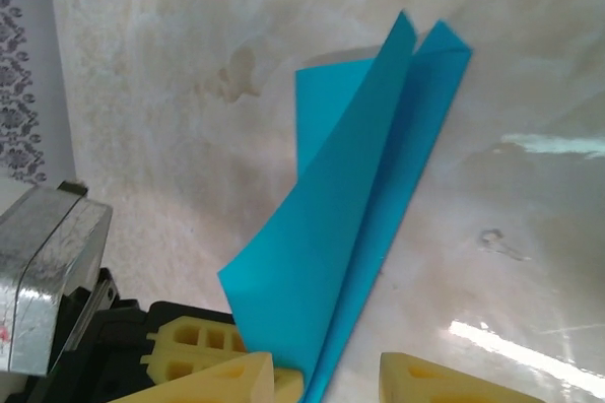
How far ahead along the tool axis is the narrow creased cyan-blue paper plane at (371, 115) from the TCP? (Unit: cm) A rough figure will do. 5
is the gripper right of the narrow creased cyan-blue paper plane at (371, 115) No
